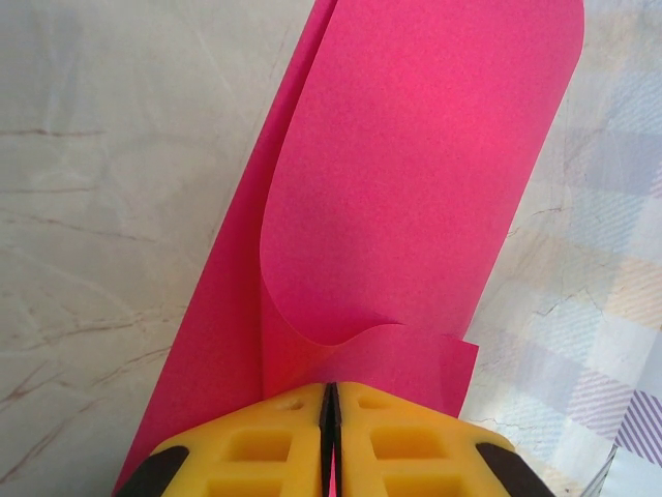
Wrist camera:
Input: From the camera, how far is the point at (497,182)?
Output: Roughly 11.9 cm from the viewpoint.
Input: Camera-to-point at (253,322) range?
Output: It's 7.4 cm away.
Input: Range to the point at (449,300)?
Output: Its depth is about 12.0 cm.
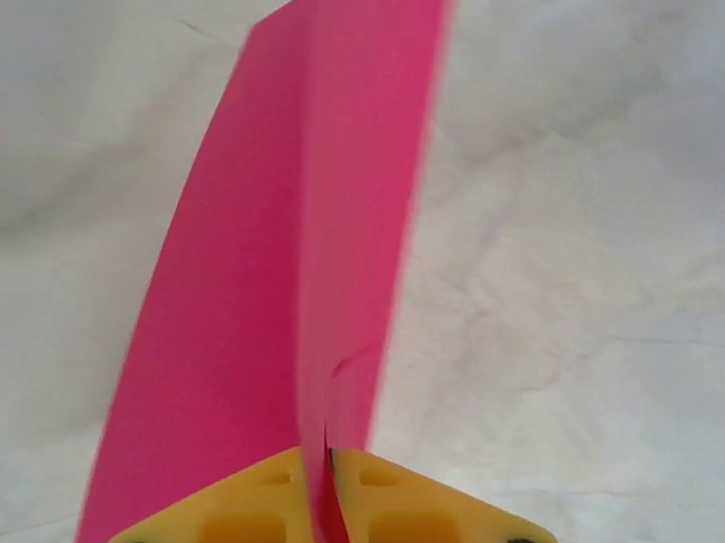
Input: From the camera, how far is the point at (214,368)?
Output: Roughly 24.7 cm from the viewpoint.
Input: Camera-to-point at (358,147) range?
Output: It's 28.2 cm away.
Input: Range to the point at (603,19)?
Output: Its depth is about 35.2 cm.
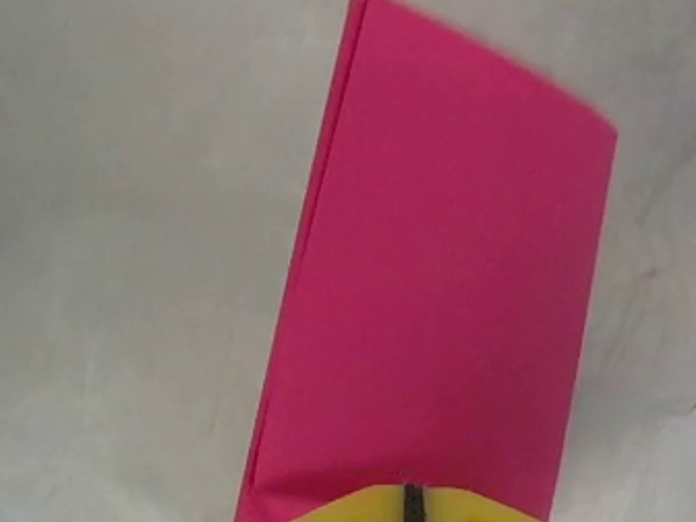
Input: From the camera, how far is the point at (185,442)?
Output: Roughly 14.7 cm from the viewpoint.
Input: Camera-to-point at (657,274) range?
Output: It's 23.8 cm away.
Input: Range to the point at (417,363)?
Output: Its depth is about 18.0 cm.
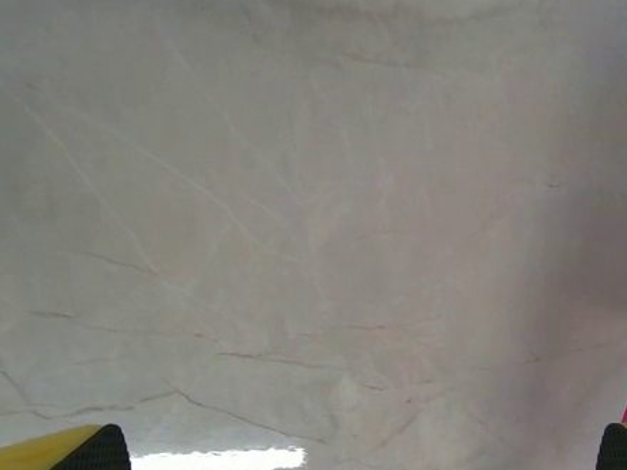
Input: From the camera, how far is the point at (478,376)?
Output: Roughly 23.2 cm from the viewpoint.
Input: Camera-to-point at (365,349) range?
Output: It's 19.8 cm away.
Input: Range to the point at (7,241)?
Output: Its depth is about 13.7 cm.
